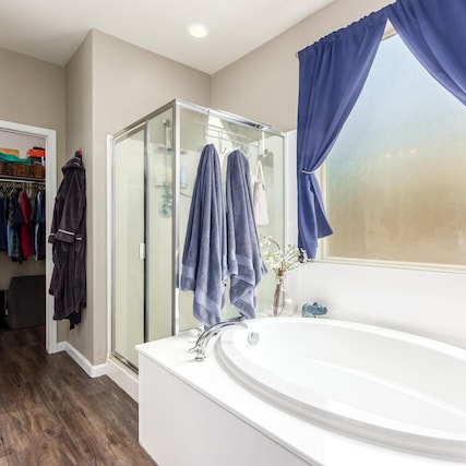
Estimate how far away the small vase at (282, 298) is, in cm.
242.2
